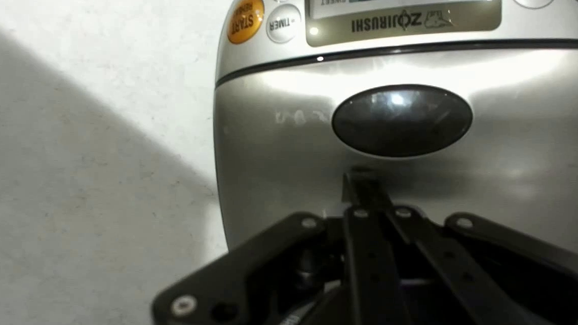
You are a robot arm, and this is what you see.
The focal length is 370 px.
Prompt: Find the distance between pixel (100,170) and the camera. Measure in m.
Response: 0.483 m

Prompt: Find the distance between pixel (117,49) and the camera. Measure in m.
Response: 0.400 m

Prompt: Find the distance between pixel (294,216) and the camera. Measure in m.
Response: 0.122 m

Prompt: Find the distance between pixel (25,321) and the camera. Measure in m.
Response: 0.559 m

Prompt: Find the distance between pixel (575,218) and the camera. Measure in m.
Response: 0.172 m

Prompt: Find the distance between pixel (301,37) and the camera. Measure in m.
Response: 0.176 m

